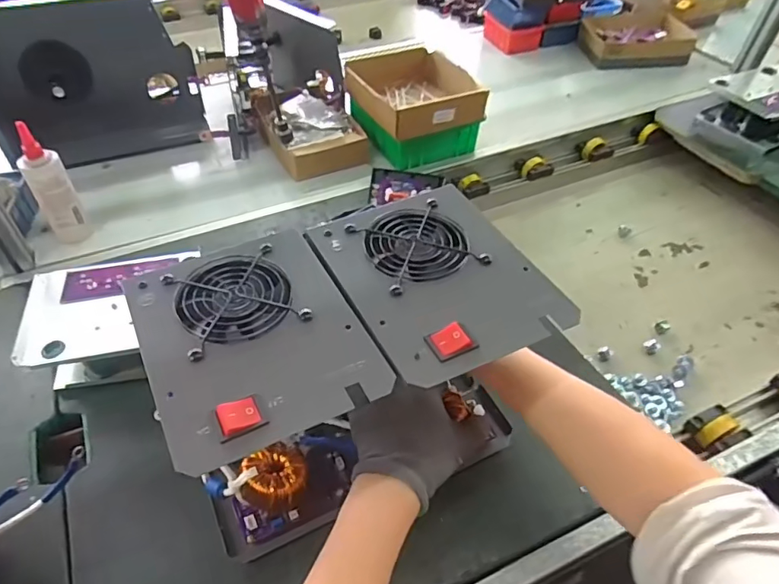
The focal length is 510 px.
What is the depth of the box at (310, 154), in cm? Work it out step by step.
Edge pixels: (257, 125), (370, 158)
Actual size ≈ 21.5 cm
Size in the image = √((370 - 257)² + (158 - 125)²) = 118 px
Depth = focal length × actual size / size in the image = 510 × 21.5 / 118 = 92.9 cm
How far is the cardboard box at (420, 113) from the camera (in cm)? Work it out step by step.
Edge pixels: (345, 65), (484, 116)
Actual size ≈ 26.2 cm
Size in the image = √((484 - 345)² + (116 - 65)²) = 148 px
Depth = focal length × actual size / size in the image = 510 × 26.2 / 148 = 90.3 cm
